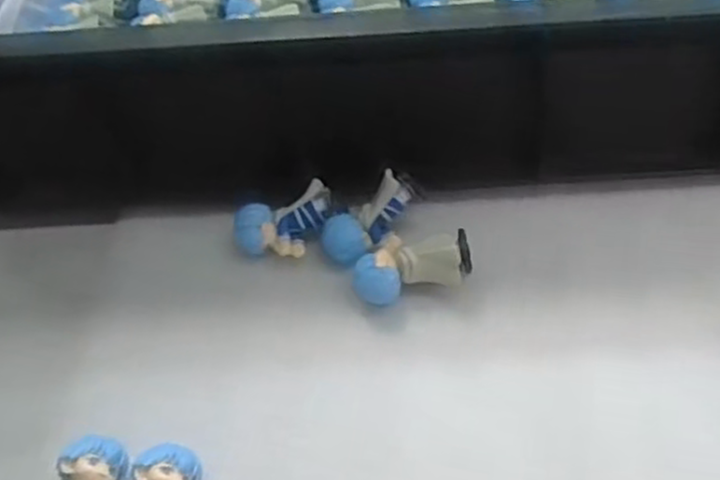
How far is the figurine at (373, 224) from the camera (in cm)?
40.8
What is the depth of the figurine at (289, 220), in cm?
41.2
